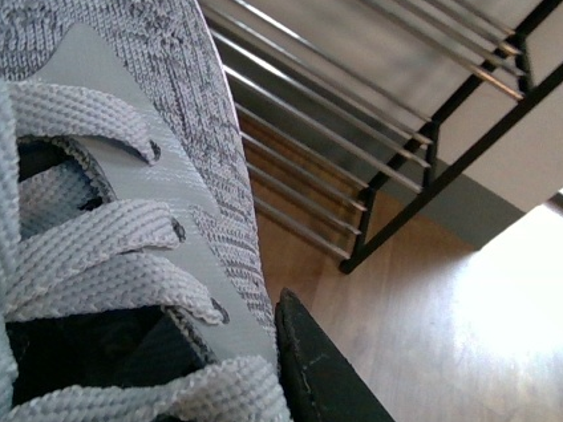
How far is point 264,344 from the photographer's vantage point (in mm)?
78

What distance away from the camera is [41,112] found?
68mm

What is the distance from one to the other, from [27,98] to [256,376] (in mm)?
47

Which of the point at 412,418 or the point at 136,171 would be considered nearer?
the point at 136,171

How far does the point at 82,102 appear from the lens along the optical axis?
7.2 centimetres

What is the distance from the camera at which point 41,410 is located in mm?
60

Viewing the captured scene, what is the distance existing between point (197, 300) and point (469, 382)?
2.665ft

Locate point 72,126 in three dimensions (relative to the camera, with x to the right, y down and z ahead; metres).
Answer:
(-0.029, -0.012, 0.070)

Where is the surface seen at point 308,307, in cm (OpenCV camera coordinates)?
(3.5, 13.1, 73.5)

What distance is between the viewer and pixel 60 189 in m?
0.071

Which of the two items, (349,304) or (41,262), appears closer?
(41,262)

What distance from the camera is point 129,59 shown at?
9.2 centimetres

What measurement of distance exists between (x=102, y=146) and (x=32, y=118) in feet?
0.038

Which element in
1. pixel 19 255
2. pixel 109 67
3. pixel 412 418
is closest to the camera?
pixel 19 255

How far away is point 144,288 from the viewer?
0.220 ft

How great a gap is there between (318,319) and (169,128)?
664mm

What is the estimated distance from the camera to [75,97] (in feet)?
0.235

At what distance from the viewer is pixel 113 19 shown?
0.306 ft

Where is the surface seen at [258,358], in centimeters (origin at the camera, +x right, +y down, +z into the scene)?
(-0.3, 1.9, 7.0)

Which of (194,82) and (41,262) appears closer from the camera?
(41,262)

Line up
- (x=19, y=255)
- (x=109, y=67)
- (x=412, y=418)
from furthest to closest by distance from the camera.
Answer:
(x=412, y=418)
(x=109, y=67)
(x=19, y=255)

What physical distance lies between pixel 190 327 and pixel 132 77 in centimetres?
4.6

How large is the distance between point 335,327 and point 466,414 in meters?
0.221
